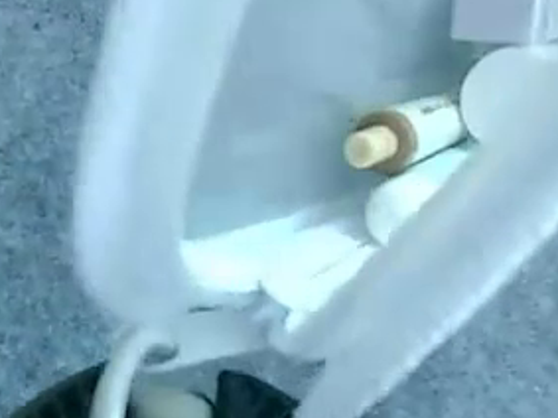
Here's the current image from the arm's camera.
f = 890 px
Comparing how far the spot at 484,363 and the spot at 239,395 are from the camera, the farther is the spot at 484,363.
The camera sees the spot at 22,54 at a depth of 26.6 centimeters.
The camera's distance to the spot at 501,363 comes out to 24.7 centimeters.
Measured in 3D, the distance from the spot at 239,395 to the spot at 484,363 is 14.2 centimeters.
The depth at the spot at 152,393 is 11.7 centimeters.
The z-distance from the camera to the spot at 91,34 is 27.2 centimeters.
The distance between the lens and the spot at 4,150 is 25.3 centimeters.
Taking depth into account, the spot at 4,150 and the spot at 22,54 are 3.3 centimeters apart.
